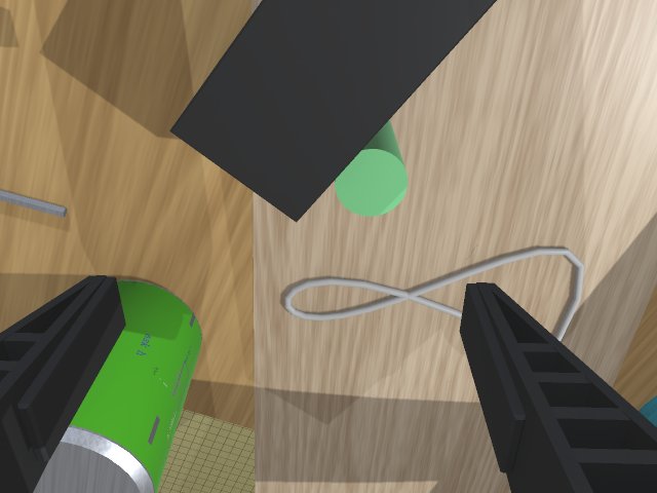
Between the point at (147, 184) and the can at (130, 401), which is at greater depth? Farther: the point at (147, 184)
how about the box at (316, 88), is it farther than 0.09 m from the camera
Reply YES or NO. YES.
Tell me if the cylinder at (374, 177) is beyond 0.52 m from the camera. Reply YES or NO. NO.
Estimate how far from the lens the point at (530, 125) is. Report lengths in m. 0.264 m, roughly.
